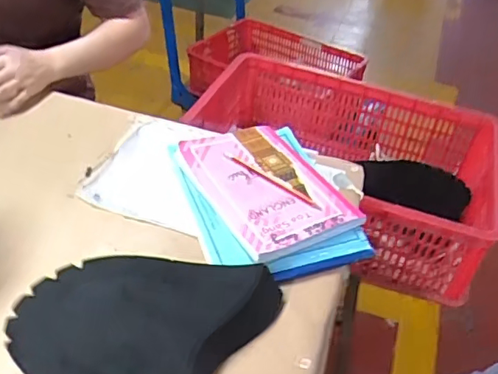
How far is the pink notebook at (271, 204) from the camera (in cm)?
77.2
